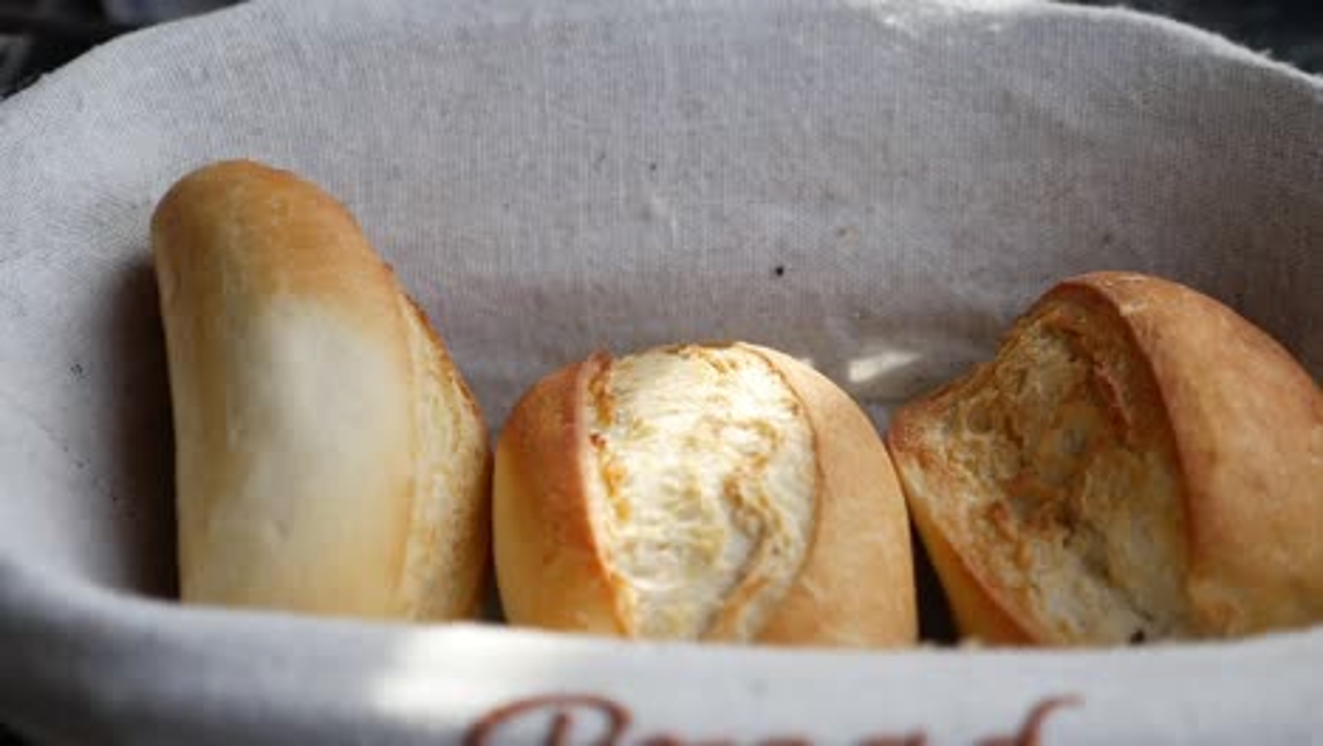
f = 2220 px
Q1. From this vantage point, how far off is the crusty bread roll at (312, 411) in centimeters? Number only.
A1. 38.7

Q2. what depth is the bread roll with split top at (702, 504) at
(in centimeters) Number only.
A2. 40.5

